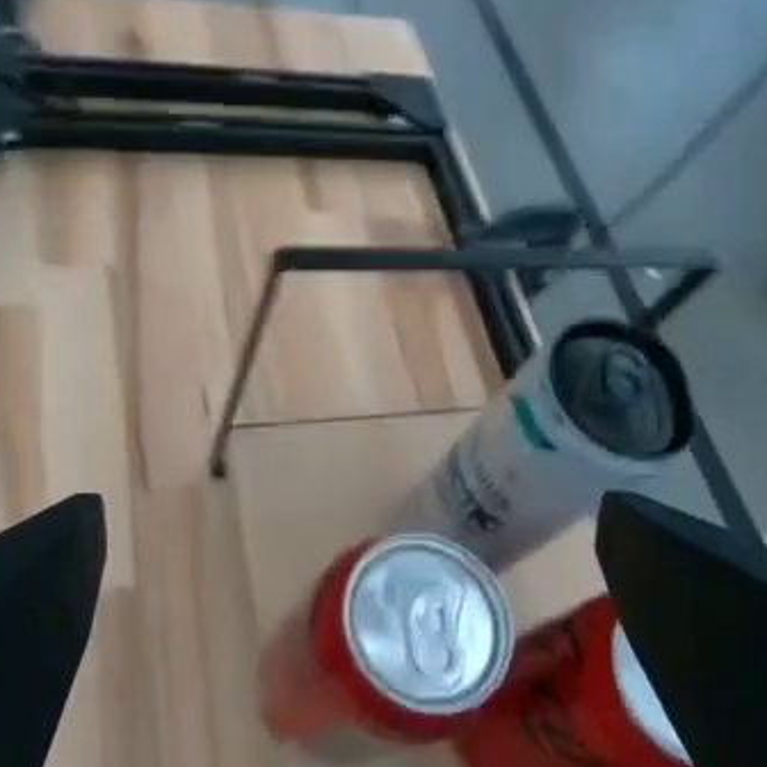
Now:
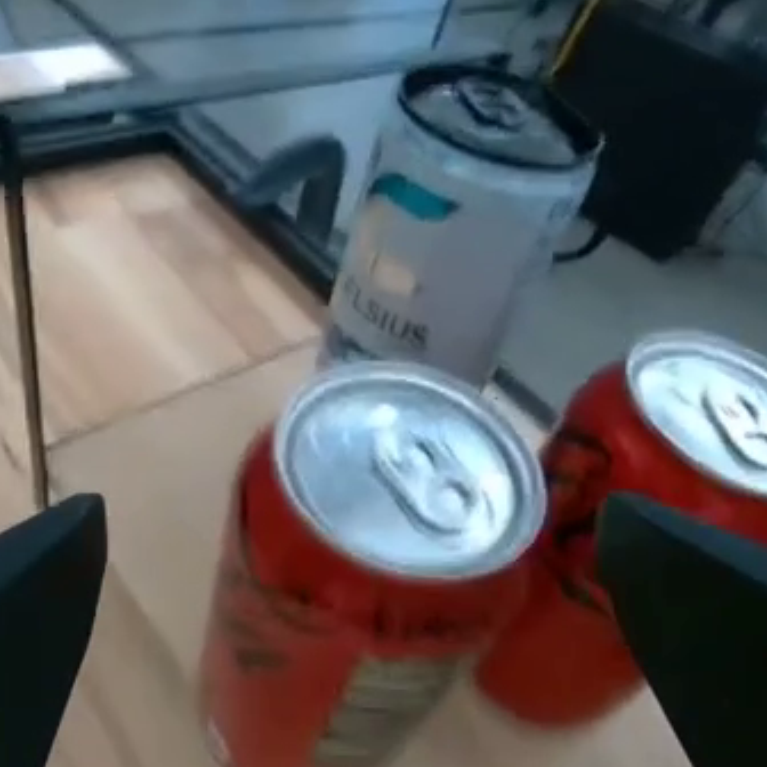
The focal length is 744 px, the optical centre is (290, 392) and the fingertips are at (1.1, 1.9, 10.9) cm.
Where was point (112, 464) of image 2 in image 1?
[273, 462]
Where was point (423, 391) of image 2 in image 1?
[465, 569]
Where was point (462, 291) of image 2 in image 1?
[539, 496]
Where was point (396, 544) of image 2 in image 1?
[391, 668]
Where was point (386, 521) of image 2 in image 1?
[393, 651]
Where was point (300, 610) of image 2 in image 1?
[321, 672]
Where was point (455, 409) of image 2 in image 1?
[479, 591]
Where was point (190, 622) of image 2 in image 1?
[277, 605]
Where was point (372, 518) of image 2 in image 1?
[387, 645]
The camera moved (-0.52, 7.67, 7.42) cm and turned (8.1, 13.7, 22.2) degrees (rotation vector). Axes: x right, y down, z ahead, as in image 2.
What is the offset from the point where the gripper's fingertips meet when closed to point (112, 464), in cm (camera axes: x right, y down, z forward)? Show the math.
Match in image 1: (273, 462)
Lens distortion: small
With the camera's turn undone = (273, 462) rotated by (-8.1, -13.7, -22.2) degrees = (143, 609)
Parallax in y = 609 - 464 = 145 px
Pixels from centre = 609 - 392 = 217 px
Depth = (focal length × move down - pixels from centre × move ahead) / parallax = (744 × 7.67 - 217 × 7.42) / 145 = (5706.48 - 1610.14) / 145 = 4096.34 / 145 = 28.3 cm
Right of the camera = (x - centre x) × depth / focal length = (112 - 290) × 28.3 / 744 = -6.8 cm
Down from the camera = (y - centre y) × depth / focal length = (464 - 392) × 28.3 / 744 = 2.7 cm
From the fingertips = (right, down, depth) - fingertips = (-6.8, 2.7, 28.3) - (1.1, 1.9, 10.9) = (-7.9, 0.8, 17.4) cm
Would closing now pinch that exact spot? no
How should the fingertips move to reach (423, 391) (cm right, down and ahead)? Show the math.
Match in image 1: (465, 569)
Lens distortion: small
With the camera's turn undone = (465, 569) rotated by (-8.1, -13.7, -22.2) degrees = (365, 627)
Parallax in y = 627 - 391 = 236 px
Pixels from centre = 627 - 392 = 235 px
Depth = (focal length × move down - pixels from centre × move ahead) / parallax = (744 × 7.67 - 235 × 7.42) / 236 = (5706.48 - 1743.7) / 236 = 3962.78 / 236 = 16.8 cm
Right of the camera = (x - centre x) × depth / focal length = (423 - 290) × 16.8 / 744 = 3.0 cm
Down from the camera = (y - centre y) × depth / focal length = (391 - 392) × 16.8 / 744 = 0.0 cm
From the fingertips = (right, down, depth) - fingertips = (3.0, 0.0, 16.8) - (1.1, 1.9, 10.9) = (1.9, -1.9, 5.9) cm
Would closing now pinch that exact spot? no
